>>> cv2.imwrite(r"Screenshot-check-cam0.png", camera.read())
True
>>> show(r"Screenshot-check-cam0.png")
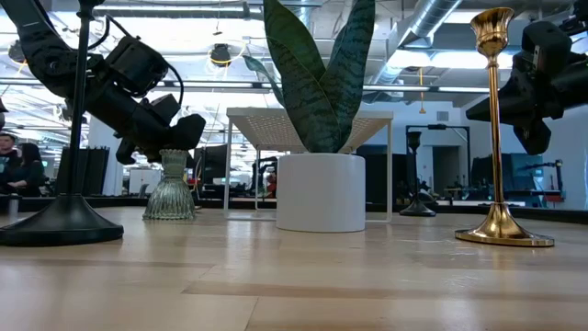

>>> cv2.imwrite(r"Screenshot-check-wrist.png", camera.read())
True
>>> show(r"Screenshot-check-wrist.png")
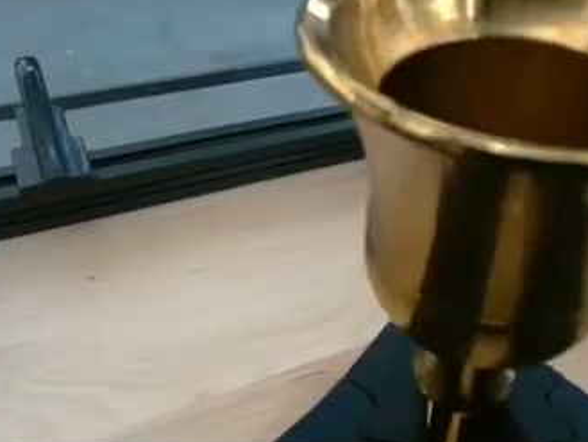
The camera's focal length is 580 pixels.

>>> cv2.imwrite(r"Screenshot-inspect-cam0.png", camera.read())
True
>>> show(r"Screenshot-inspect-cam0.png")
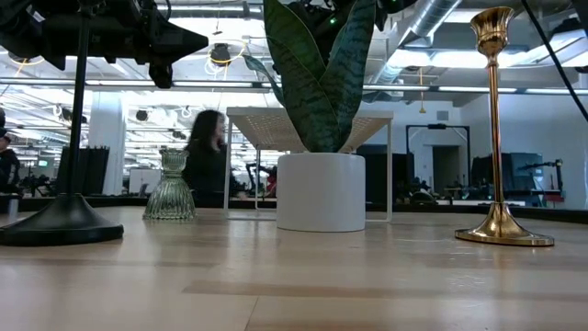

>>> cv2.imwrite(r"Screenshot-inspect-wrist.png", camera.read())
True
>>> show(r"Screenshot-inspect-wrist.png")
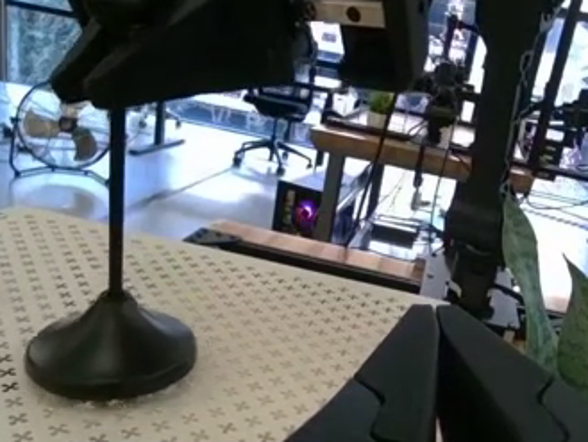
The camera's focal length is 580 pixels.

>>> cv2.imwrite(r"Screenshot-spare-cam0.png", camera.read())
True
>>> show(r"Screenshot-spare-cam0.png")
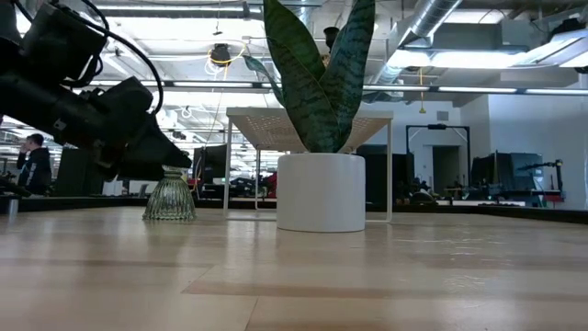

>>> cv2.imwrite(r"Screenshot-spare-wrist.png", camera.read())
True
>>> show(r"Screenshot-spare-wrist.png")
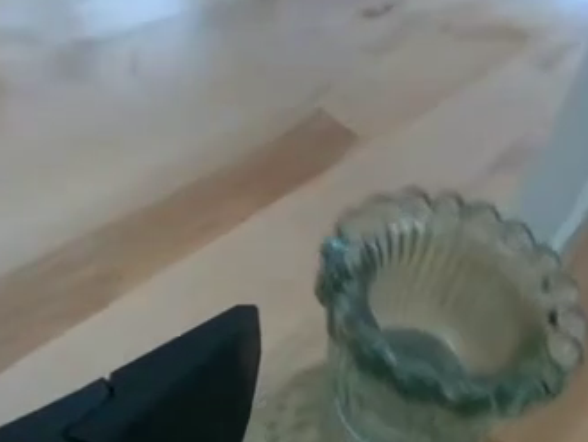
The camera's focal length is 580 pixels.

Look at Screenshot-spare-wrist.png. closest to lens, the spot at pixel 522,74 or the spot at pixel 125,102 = the spot at pixel 125,102
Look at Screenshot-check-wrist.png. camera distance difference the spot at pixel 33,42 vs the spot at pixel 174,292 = 1.71 meters
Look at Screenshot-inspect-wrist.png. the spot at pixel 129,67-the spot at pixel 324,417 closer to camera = the spot at pixel 324,417
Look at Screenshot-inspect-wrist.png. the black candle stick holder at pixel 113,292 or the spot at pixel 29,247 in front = the black candle stick holder at pixel 113,292
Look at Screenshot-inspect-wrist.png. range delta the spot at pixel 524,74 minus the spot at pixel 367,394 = 0.53 meters
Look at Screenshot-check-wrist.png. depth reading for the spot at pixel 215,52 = 1.92 meters
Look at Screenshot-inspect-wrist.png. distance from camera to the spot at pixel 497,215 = 0.65 meters
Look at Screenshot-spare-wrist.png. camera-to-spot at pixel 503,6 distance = 0.44 meters
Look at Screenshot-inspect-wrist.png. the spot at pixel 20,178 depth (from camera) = 3.87 meters
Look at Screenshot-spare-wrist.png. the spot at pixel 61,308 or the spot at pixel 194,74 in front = the spot at pixel 61,308
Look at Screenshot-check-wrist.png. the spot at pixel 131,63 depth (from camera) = 1.85 meters
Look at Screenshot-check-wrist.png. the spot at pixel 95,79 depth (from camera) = 1.78 meters
